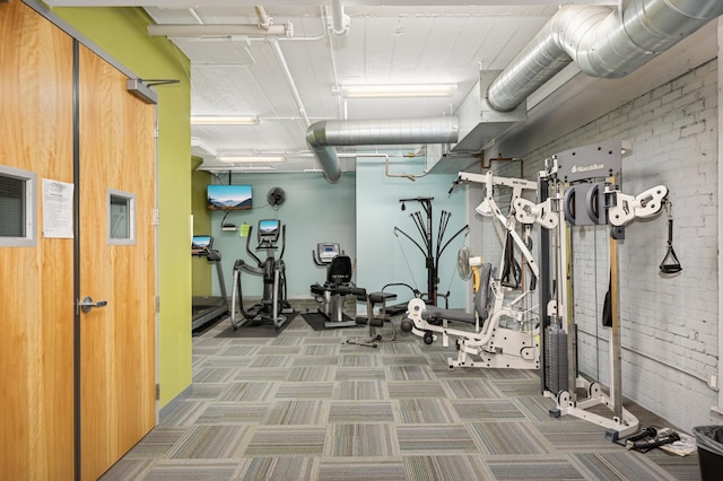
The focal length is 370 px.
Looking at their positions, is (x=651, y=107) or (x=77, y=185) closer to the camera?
(x=77, y=185)

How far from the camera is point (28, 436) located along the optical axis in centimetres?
166

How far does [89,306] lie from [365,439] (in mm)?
1912

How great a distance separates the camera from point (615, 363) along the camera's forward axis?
262cm

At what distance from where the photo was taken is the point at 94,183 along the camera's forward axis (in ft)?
6.94

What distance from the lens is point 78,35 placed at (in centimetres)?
201

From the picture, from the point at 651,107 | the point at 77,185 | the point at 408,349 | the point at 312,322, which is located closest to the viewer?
the point at 77,185

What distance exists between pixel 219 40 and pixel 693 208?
12.2ft

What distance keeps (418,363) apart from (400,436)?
1.57 meters

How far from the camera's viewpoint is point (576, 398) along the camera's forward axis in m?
3.12

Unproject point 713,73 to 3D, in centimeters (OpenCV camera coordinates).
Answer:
(222, -105, 233)

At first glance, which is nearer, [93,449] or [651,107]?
[93,449]

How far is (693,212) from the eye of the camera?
8.15ft

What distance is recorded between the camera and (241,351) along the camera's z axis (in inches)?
182

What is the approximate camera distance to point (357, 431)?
105 inches

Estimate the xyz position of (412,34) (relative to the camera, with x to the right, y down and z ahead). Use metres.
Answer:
(0.43, -1.74, 3.12)

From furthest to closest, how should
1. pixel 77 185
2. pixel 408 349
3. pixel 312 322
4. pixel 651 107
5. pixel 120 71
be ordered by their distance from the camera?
pixel 312 322, pixel 408 349, pixel 651 107, pixel 120 71, pixel 77 185

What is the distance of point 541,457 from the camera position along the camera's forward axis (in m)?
2.35

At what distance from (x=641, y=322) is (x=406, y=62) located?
3.06m

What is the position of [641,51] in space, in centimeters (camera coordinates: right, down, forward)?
(153, -103, 203)

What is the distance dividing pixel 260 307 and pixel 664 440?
5.59 metres

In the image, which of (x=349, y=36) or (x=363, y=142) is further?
(x=363, y=142)

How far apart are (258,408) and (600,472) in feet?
8.01
